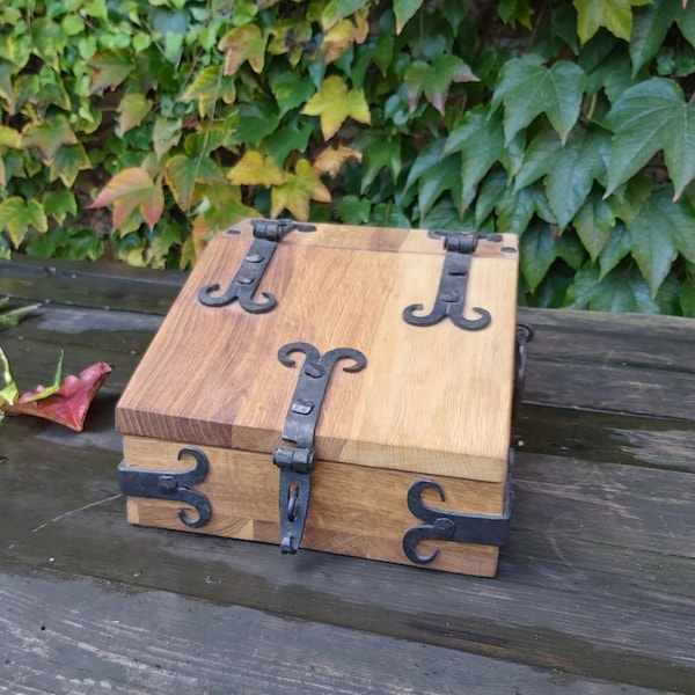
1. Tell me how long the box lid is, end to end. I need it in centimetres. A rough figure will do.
about 23cm
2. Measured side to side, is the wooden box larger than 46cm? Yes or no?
no
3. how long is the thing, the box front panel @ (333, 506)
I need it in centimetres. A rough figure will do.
about 23cm
